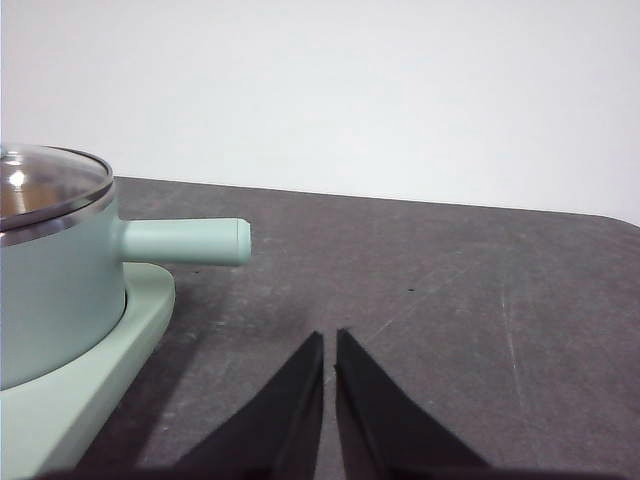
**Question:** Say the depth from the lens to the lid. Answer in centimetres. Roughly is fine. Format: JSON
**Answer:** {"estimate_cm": 30}

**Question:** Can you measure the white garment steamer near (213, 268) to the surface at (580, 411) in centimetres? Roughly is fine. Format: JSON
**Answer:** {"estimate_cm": null}

